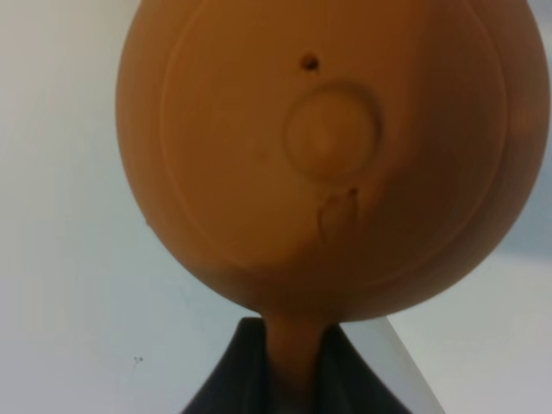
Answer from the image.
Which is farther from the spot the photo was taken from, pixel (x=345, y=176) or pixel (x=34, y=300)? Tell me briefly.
It's pixel (x=34, y=300).
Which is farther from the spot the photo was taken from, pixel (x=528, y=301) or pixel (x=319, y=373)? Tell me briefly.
It's pixel (x=528, y=301).
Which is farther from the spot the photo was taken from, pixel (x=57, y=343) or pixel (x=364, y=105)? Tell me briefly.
It's pixel (x=57, y=343).
